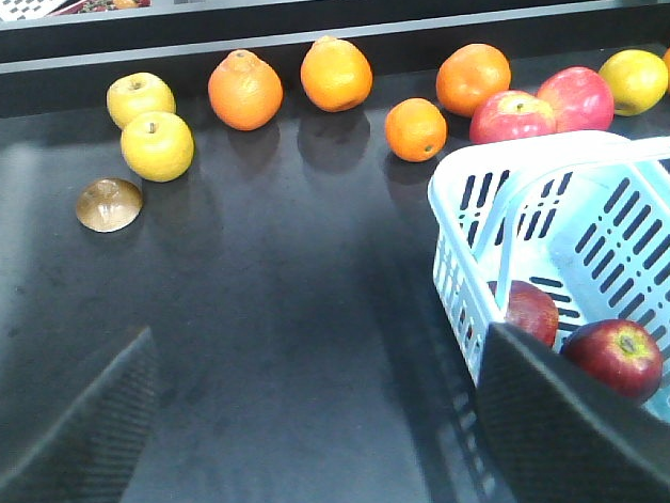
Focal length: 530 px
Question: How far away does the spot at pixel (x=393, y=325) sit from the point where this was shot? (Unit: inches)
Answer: 20.6 in from the camera.

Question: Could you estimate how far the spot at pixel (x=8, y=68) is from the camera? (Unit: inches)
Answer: Roughly 25.5 in.

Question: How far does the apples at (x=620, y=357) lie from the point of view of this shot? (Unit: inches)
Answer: About 16.8 in from the camera.

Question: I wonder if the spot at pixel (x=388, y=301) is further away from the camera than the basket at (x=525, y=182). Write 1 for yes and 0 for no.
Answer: 1

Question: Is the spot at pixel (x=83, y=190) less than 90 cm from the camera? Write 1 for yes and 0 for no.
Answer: 1

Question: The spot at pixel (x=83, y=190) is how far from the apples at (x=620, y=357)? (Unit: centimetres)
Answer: Best guess: 55.3 cm.

